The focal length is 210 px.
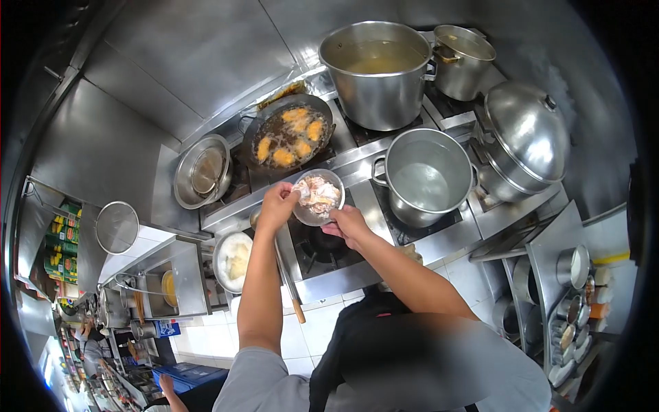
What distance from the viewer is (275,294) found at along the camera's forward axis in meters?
0.430

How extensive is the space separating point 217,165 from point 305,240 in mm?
523

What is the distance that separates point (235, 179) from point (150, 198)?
1.476 ft

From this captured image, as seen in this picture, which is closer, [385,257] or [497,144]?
[385,257]

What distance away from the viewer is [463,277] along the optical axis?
3.904 feet

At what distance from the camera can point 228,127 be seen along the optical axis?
3.015 feet

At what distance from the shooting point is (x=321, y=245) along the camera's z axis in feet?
2.858

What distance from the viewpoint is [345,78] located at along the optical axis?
1.941 feet

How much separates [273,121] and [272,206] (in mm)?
560

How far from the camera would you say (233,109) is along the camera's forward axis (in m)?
0.879

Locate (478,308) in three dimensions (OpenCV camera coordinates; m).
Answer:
(1.160, 0.714, 1.117)

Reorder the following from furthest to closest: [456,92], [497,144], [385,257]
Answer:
[456,92], [497,144], [385,257]

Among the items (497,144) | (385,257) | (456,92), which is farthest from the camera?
(456,92)

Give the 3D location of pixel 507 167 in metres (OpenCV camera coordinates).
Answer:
(0.620, -0.146, 0.490)

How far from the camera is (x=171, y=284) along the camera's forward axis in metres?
1.195

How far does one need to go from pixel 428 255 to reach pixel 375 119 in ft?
1.807

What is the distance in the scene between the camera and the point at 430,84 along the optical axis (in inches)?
30.57

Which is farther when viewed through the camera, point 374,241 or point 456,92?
point 456,92

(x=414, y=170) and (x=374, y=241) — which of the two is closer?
(x=374, y=241)

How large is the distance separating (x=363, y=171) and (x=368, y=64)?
17.56 inches

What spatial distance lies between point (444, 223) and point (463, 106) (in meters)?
0.537

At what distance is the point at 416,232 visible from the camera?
75.6cm

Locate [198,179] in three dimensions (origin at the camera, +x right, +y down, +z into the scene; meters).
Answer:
(-0.594, -0.157, 0.886)
